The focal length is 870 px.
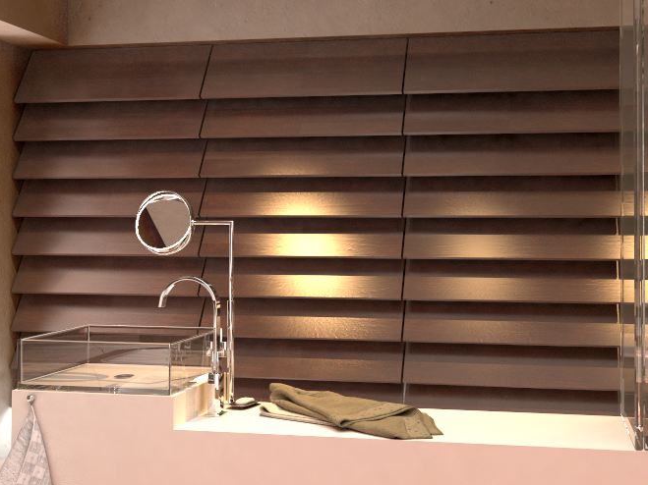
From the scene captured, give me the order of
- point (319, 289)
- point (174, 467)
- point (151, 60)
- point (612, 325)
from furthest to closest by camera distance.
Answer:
point (151, 60)
point (319, 289)
point (612, 325)
point (174, 467)

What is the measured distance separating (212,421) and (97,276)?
234cm

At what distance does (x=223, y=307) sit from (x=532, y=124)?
1.70m

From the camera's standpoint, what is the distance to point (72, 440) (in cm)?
221

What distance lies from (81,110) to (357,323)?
1.76 meters

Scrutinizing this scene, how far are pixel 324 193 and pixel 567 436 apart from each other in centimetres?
228

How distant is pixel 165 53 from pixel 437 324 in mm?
1901

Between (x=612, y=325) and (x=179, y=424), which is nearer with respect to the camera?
(x=179, y=424)

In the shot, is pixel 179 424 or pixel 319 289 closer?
pixel 179 424

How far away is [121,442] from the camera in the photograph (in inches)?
85.7

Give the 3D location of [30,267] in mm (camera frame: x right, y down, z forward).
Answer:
(-1463, 122, 4505)

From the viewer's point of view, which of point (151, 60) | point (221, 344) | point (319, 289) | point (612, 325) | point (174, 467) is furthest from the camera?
point (151, 60)

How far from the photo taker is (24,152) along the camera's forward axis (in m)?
4.51

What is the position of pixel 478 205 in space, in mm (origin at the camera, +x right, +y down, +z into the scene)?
(698, -166, 3902)

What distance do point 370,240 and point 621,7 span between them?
6.80 ft

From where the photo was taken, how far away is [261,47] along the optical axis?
4270mm

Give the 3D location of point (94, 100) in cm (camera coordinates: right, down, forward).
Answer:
(-112, -70, 434)

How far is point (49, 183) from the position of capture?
14.8 feet

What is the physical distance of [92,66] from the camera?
14.6 feet

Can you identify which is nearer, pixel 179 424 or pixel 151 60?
pixel 179 424

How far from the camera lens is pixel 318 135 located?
4.07 meters

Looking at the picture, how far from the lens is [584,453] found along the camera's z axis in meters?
1.90

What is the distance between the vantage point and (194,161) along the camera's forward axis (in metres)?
4.25
